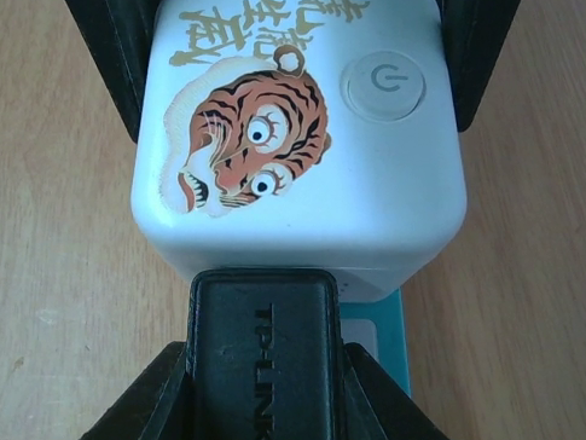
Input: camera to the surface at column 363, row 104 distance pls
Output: 3.2 in
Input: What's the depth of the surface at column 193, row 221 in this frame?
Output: 3.0 in
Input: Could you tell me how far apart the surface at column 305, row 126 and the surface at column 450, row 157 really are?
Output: 1.0 in
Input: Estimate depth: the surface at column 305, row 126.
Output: 3.2 in
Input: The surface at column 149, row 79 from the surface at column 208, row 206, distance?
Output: 1.1 in
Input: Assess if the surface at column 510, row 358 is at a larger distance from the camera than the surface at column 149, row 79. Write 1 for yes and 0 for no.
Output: 1
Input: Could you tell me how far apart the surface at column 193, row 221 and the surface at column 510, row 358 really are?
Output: 5.0 in
